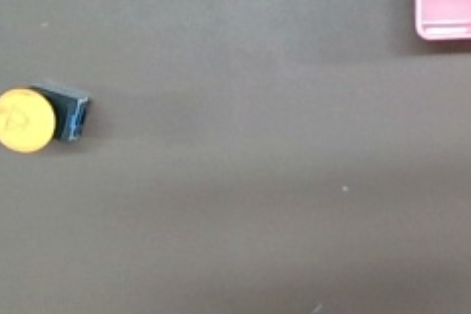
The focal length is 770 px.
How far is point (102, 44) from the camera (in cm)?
53.3
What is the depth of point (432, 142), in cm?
54.2
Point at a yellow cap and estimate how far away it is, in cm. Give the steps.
Location: (24, 120)
Opposite edges: (0, 97), (46, 143)
Apparent span = √((46 - 0)² + (143 - 97)²) = 65 px
True span ≈ 3.9 cm
Depth = focal length × true span / apparent span = 770 × 3.9 / 65 = 46.2 cm
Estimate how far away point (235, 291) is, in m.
0.568
